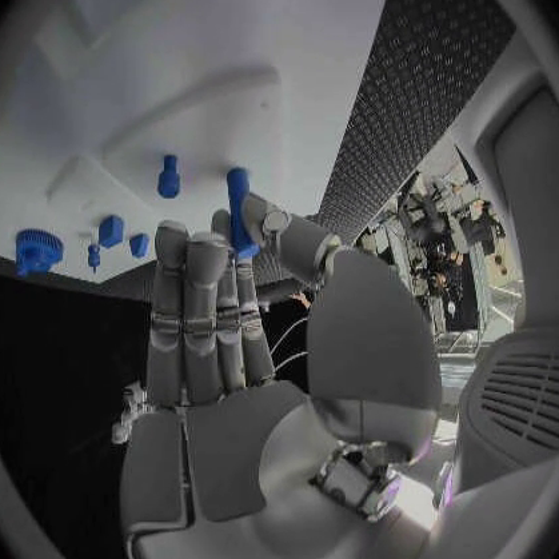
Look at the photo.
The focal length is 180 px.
the surface at [119, 228] distance to camera (inches): 4.4
the surface at [164, 150] camera depth (inches): 3.2
distant one of the surface at [423, 226], the surface at [200, 94]: surface at [423, 226]
the surface at [332, 160] camera range (inches): 5.4
less depth (the surface at [304, 152] vs the surface at [248, 78]): surface at [248, 78]
